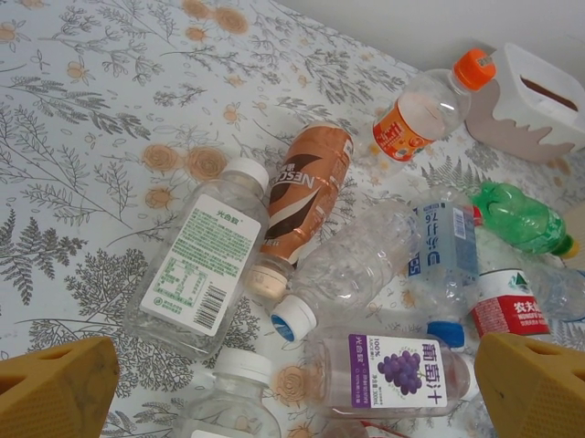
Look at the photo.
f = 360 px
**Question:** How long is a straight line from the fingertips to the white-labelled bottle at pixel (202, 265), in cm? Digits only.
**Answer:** 17.0

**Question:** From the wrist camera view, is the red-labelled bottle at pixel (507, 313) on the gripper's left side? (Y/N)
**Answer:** N

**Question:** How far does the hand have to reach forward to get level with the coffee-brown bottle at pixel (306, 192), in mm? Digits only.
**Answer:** 211

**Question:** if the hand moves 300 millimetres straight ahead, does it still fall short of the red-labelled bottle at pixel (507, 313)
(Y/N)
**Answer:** N

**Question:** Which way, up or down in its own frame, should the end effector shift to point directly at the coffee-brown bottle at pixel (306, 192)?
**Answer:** down

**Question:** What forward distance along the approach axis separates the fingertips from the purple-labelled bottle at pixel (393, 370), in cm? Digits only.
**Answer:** 13.7

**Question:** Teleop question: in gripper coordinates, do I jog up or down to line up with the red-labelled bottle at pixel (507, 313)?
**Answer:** down

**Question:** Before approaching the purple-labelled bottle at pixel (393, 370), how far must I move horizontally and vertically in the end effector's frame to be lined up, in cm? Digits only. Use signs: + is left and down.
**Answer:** -8.0, 15.9

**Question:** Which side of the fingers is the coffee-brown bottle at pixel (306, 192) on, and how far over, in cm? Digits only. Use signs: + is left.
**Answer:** -1.1

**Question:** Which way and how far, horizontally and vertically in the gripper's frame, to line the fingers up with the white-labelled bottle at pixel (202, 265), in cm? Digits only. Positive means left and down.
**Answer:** 6.4, 6.5

